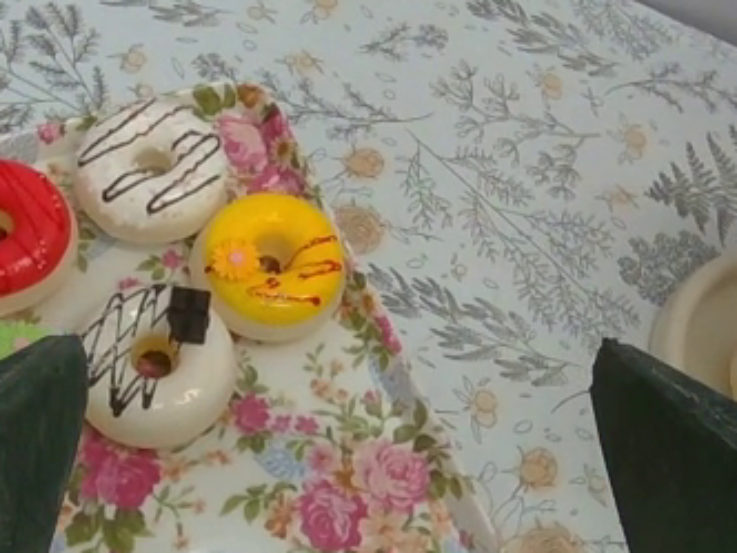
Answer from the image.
To centre the white donut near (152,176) in the photo, should the camera be panned right or left?
a: right b: left
b: left

To protect a centred gripper from the white donut, on which side should a bumper pad go, right or left?
a: right b: left
b: left

